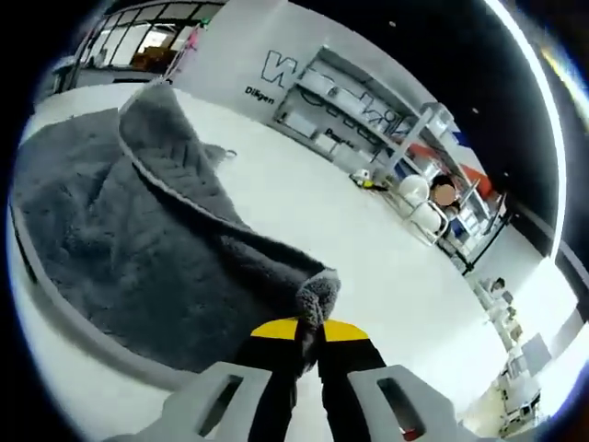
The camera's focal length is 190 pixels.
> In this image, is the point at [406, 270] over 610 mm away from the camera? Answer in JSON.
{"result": false}
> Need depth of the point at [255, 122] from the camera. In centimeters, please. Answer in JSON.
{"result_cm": 89.2}
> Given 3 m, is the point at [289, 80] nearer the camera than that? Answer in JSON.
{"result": true}
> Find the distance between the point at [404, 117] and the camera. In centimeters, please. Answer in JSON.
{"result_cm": 234.8}
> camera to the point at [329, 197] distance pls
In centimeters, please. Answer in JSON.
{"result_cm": 46.7}
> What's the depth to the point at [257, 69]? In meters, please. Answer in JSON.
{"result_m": 1.972}
